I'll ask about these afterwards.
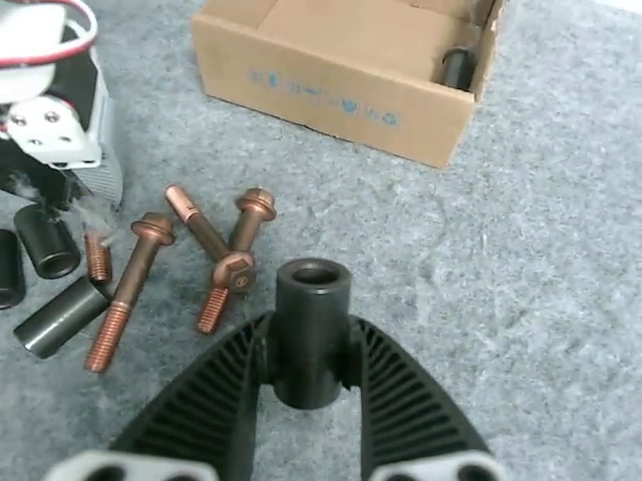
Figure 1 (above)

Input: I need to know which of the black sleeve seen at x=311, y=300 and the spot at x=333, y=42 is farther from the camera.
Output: The spot at x=333, y=42
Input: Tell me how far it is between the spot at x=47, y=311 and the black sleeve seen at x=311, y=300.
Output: 13.7 cm
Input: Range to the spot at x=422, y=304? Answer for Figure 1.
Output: 21.3 cm
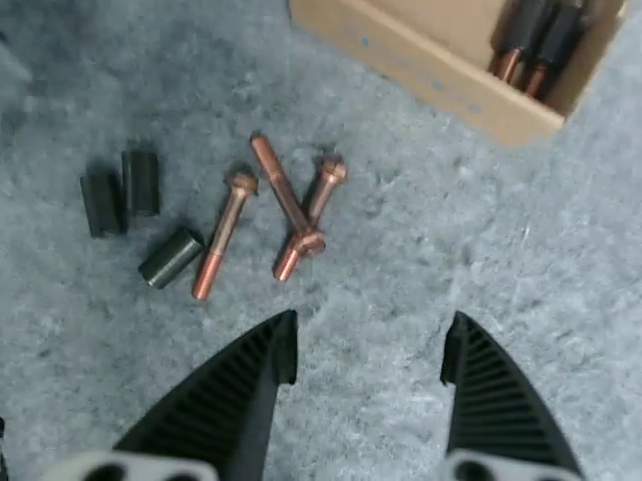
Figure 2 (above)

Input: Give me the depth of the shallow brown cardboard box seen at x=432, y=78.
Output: 23.9 cm
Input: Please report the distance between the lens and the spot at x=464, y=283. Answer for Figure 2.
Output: 26.1 cm
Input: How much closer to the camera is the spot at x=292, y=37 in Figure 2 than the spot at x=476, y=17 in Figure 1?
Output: 6.8 cm
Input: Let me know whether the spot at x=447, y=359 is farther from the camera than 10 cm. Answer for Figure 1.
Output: Yes
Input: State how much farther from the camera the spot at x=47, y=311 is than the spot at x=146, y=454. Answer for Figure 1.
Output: 11.1 cm
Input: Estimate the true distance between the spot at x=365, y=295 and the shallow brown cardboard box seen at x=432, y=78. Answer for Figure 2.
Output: 12.2 cm
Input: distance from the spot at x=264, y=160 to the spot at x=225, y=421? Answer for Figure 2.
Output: 18.3 cm
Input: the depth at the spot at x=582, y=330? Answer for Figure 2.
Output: 26.3 cm
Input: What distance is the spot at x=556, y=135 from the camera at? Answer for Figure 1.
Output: 28.1 cm
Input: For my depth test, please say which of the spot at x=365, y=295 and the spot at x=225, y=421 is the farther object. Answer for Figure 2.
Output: The spot at x=365, y=295
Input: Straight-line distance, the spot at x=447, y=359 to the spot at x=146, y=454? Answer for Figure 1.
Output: 14.9 cm
